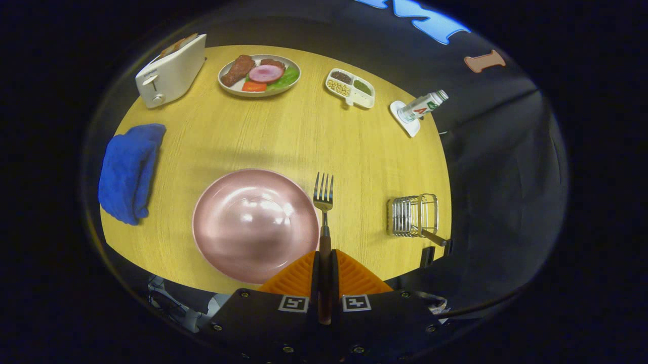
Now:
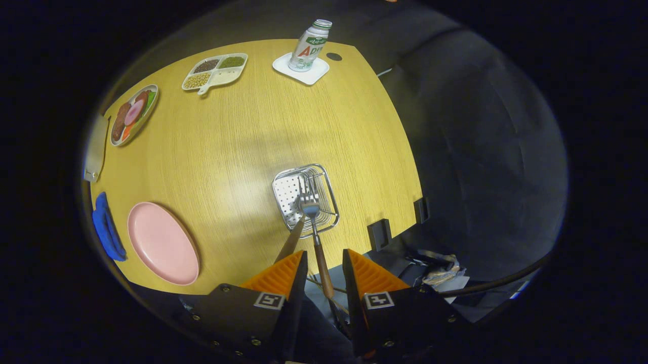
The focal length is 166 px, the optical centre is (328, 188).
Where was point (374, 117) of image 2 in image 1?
[438, 173]
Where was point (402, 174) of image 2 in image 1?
[444, 218]
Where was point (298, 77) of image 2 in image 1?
[405, 127]
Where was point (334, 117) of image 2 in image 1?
[421, 166]
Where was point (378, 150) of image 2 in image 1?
[437, 198]
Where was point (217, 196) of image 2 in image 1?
[348, 198]
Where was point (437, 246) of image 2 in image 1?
[430, 291]
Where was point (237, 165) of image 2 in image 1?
[368, 178]
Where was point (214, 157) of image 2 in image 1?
[353, 165]
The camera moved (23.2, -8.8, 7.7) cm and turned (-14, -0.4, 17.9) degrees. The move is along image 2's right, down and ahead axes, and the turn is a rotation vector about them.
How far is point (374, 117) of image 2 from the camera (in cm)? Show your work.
Match in image 1: (438, 173)
Lens distortion: too large to triangulate
Depth ≈ 40.2 cm
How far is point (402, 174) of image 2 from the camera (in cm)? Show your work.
Match in image 1: (444, 218)
Lens distortion: too large to triangulate
Depth ≈ 42.4 cm
